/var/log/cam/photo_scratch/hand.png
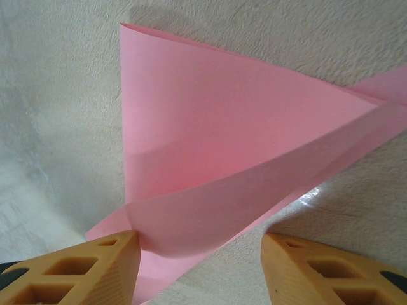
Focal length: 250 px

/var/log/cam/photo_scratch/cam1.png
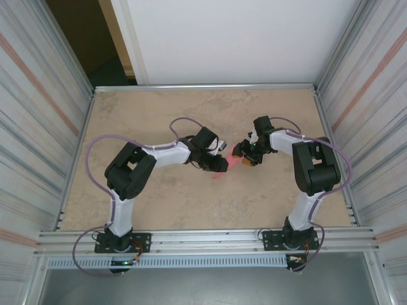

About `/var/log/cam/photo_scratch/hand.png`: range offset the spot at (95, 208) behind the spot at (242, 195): 8 cm
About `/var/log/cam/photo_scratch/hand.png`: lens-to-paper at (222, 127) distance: 8 cm
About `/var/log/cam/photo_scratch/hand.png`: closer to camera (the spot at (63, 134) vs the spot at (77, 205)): the spot at (63, 134)
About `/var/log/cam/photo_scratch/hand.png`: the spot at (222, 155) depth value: 8 cm
